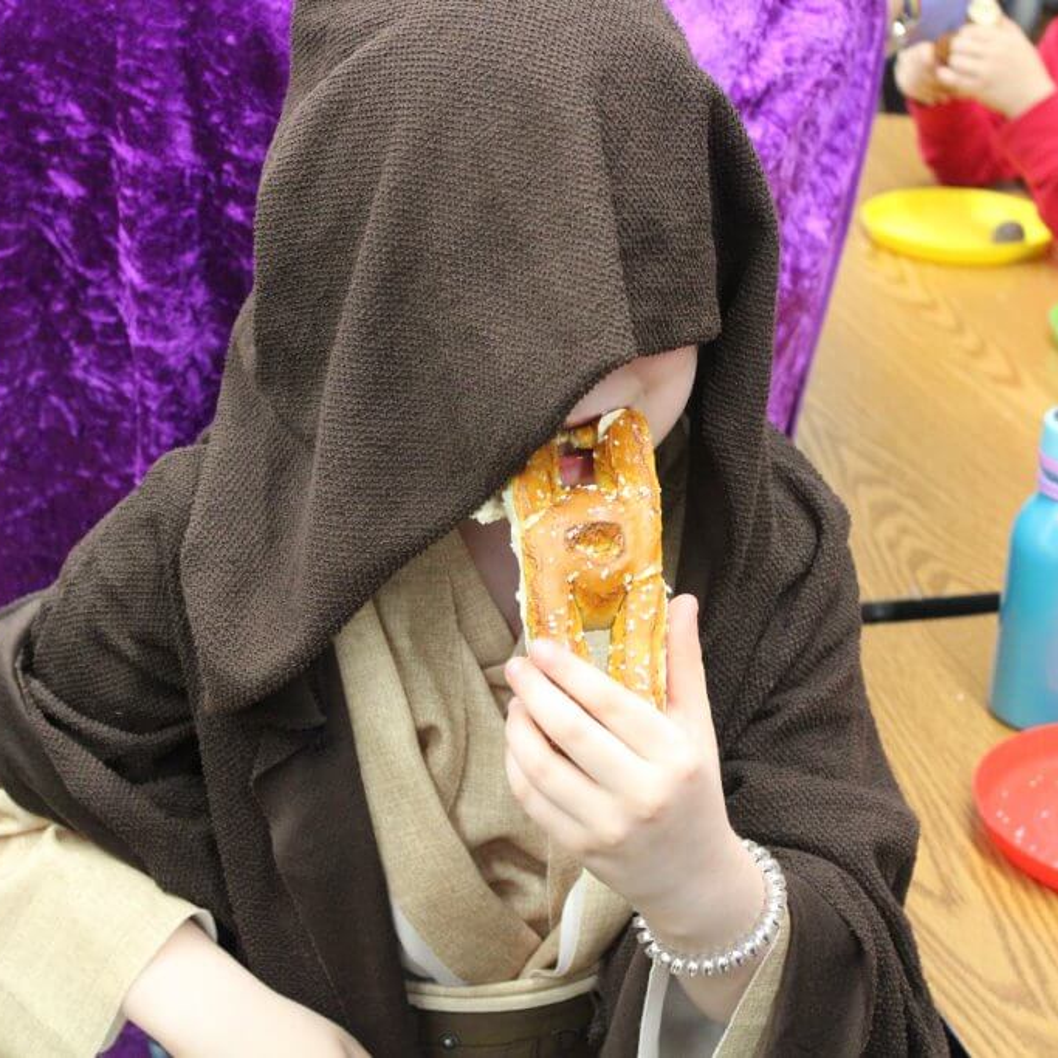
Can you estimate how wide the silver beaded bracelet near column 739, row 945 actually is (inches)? 2.7 in
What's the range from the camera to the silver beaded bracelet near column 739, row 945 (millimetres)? 1328 mm
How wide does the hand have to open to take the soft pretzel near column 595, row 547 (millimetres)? 69 mm
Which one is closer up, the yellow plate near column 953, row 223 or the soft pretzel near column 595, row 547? the soft pretzel
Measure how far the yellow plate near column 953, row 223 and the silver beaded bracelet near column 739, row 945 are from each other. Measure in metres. 1.351 m
